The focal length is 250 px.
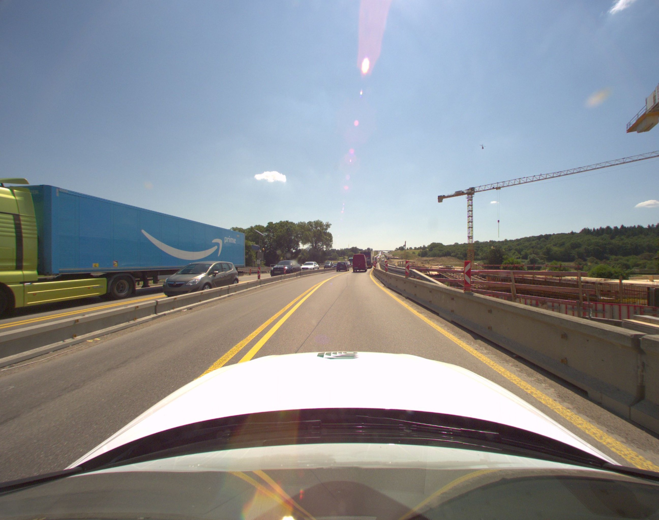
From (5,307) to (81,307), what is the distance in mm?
1854

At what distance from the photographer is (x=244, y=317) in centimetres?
677

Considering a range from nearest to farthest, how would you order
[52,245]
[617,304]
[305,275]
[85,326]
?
[85,326], [52,245], [617,304], [305,275]

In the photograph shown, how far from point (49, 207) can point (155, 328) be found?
6325 mm

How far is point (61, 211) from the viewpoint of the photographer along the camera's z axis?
839cm

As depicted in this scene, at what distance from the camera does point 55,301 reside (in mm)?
8038

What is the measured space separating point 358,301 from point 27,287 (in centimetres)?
1044

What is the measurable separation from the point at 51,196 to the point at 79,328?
22.5 ft

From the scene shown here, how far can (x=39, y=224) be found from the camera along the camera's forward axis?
25.2ft

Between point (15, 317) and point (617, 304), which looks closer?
point (15, 317)

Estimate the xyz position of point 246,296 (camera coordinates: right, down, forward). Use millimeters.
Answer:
(-3925, 1687, 11115)

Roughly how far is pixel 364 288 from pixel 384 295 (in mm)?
2794

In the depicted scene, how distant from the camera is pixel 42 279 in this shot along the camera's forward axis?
766cm

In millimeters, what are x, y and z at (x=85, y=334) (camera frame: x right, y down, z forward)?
(-4918, 1476, 4870)

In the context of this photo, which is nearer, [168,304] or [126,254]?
[168,304]

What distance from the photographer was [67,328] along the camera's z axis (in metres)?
4.55

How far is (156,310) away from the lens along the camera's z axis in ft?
22.2

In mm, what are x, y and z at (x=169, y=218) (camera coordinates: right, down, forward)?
(-8676, -2059, 12962)

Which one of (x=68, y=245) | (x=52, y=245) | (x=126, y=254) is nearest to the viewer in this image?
(x=52, y=245)

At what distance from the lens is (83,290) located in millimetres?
8915

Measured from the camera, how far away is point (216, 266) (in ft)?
45.8

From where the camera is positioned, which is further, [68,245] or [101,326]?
[68,245]

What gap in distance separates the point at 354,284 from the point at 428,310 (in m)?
8.67
